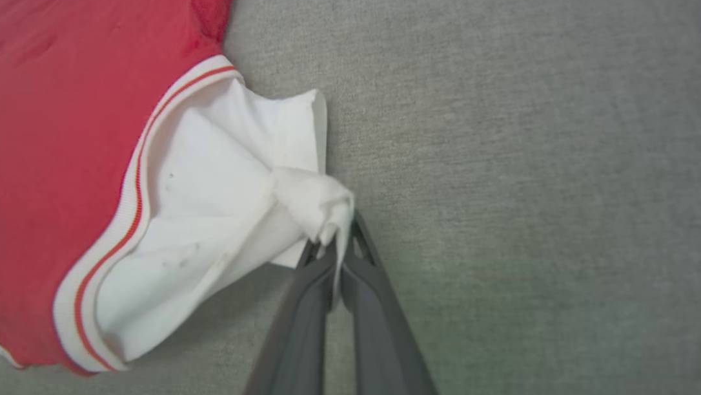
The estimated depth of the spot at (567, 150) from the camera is 5 in.
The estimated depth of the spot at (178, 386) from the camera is 5 in.
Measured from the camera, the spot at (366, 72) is 6 in away.
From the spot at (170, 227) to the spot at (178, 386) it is 3 in.
